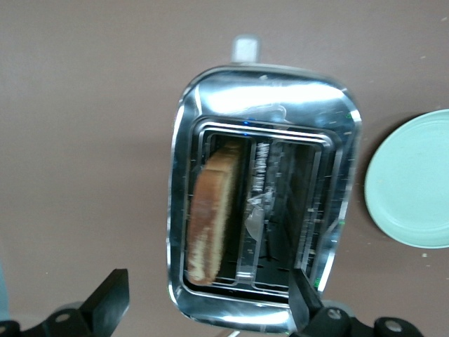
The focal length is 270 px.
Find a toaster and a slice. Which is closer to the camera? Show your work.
Toaster: at (293, 121), depth ≈ 21.1 cm
Slice: at (211, 208), depth ≈ 18.7 cm
Compare the depths: 18.7 < 21.1
Answer: slice
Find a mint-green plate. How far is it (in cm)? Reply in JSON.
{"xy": [407, 175], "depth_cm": 38.7}
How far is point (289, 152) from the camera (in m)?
0.234
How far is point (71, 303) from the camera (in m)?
0.502
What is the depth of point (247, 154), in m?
0.231
